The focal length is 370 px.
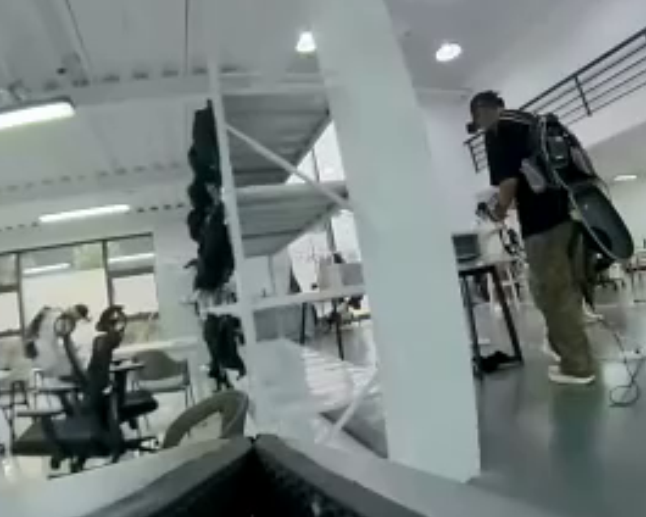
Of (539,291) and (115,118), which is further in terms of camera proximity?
(115,118)

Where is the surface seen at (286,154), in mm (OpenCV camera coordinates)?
(-201, -601, 2079)

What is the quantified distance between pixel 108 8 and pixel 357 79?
5.486 ft

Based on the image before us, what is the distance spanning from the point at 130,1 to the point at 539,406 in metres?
3.122

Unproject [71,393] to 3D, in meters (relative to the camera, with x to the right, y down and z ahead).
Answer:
(-1.557, 0.875, 1.901)

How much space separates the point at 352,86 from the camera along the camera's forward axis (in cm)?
122.5

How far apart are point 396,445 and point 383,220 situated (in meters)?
0.772

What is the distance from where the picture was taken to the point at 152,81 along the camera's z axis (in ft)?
7.984

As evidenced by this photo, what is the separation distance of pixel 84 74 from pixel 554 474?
3.434 m

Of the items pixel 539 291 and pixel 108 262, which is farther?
pixel 108 262

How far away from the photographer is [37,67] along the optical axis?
1.896 meters

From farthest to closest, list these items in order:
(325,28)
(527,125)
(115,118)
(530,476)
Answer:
(115,118)
(527,125)
(325,28)
(530,476)

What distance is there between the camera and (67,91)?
221.9 cm

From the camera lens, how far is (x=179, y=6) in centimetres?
186.6

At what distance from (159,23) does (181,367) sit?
2.493 meters

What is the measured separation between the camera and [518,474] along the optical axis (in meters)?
1.134

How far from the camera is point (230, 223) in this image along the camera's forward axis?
1215 mm

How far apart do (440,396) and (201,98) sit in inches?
100.98

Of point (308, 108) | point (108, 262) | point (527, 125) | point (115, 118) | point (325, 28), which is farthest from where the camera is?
point (108, 262)

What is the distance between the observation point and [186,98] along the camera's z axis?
2.544 m

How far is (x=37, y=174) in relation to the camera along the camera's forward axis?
3.416 m

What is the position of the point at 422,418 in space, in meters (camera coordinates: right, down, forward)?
(0.333, 0.511, 1.144)

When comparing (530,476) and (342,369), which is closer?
(530,476)
